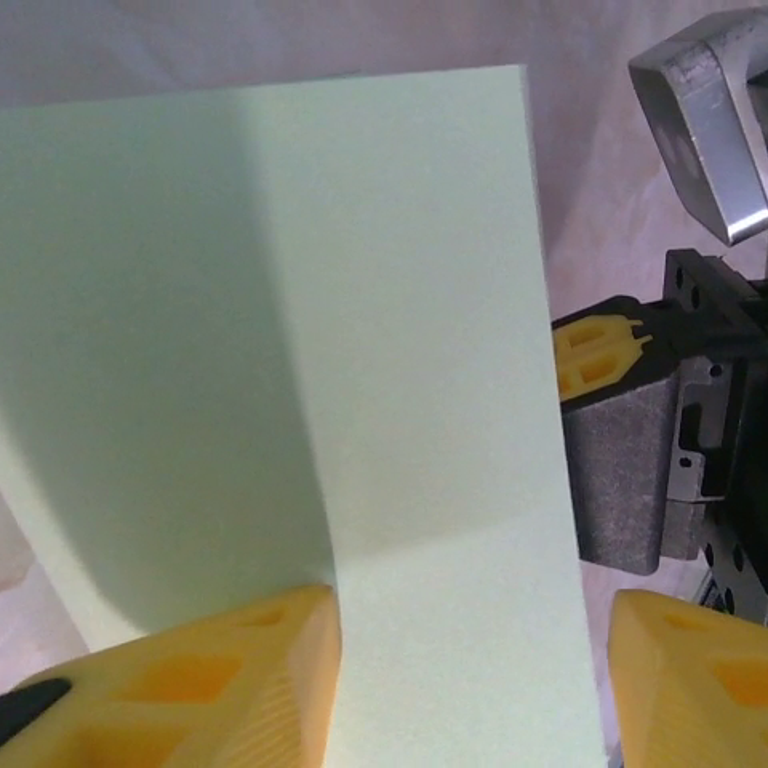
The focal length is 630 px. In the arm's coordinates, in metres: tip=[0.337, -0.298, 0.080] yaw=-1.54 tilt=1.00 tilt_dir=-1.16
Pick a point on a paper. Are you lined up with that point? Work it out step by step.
Paper: at (236, 448)
Going straight down, the gripper lands at: (414, 597)
Gap right in the picture ≈ -0.021 m
Gap up in the picture ≈ 0.027 m
Picture right, in the arm's axes = (cos(yaw), sin(yaw)) = (cos(-1.54), sin(-1.54)) = (0.031, -1.000)
Picture up, in the arm's axes = (-sin(yaw), cos(yaw)) = (1.000, 0.031)
Move = gap right * picture right + gap up * picture up = -0.021 * (0.031, -1.000) + 0.027 * (1.000, 0.031) = (0.026, 0.022) m
Goal = tip + move = (0.337, -0.298) + (0.026, 0.022) = (0.363, -0.276) m
Distance to move = sqrt(0.026^2 + 0.022^2) = 0.034 m
Lined up (within 0.02 m)? 0.034 >= 0.02, so no
